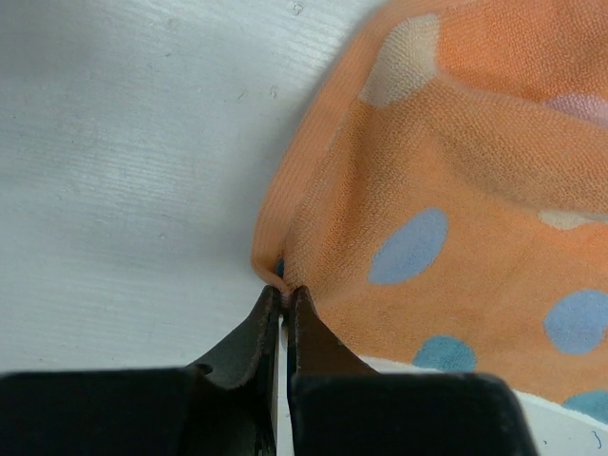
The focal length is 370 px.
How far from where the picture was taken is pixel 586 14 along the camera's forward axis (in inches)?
5.77

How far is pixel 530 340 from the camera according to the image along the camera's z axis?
0.709ft

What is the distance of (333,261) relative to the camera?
167mm

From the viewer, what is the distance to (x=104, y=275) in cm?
16.4

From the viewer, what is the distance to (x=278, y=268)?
0.163 meters

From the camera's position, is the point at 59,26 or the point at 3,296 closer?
the point at 59,26

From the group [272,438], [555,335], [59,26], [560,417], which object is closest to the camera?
[272,438]

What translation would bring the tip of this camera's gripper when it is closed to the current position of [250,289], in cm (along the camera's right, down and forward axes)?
(-2.1, 0.3, 2.9)

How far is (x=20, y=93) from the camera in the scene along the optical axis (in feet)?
0.434

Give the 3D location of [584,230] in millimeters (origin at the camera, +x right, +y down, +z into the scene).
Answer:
(140, 0, 187)

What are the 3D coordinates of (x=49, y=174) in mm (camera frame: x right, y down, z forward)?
(-103, -22, 144)

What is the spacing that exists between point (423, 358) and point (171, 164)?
0.165 metres

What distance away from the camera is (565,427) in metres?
0.259

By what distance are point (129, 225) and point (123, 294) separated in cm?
3.4

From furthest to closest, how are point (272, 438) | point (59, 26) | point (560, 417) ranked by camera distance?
point (560, 417), point (59, 26), point (272, 438)

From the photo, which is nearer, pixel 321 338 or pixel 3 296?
pixel 321 338

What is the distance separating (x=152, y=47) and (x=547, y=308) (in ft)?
0.771

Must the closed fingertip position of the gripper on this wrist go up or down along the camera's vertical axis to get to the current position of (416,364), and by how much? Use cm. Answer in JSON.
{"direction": "down", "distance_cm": 5.0}

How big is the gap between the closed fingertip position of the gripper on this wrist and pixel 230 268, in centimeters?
3.8

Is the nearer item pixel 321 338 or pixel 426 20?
pixel 321 338

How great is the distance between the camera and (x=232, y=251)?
16.9 centimetres

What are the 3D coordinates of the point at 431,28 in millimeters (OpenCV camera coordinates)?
(47, -78, 141)

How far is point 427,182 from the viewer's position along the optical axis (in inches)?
6.36

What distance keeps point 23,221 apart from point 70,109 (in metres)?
0.052

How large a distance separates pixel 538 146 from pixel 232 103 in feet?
0.404

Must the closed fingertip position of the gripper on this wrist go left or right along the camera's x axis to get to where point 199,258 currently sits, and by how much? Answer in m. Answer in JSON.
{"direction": "left", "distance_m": 0.042}

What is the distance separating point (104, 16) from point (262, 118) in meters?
0.064
